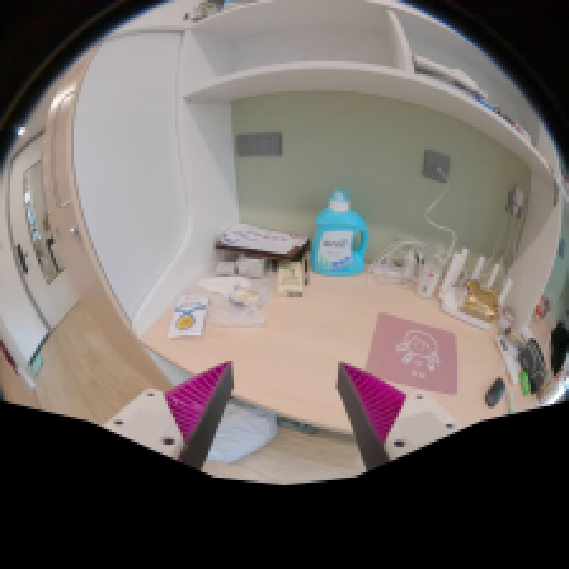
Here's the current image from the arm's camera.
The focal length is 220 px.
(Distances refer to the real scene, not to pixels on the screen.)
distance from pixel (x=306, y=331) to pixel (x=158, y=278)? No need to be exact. 441 mm.
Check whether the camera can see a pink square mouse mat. Yep.
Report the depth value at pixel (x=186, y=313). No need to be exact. 574 mm.
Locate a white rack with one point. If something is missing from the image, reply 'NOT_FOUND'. (x=473, y=275)
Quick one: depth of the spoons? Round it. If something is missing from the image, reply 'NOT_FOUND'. NOT_FOUND
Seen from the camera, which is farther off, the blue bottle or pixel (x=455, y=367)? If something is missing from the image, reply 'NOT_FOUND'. The blue bottle.
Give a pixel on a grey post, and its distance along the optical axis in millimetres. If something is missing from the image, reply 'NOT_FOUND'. NOT_FOUND
